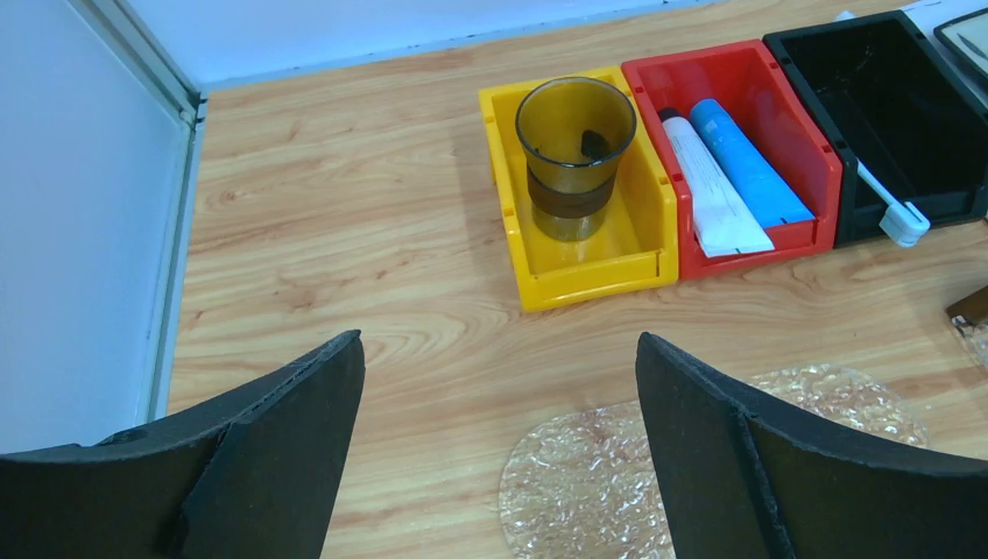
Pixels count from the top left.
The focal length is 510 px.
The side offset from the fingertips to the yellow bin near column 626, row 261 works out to ninety-one millimetres right.
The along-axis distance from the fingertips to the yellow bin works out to one hundred sixty-six millimetres.
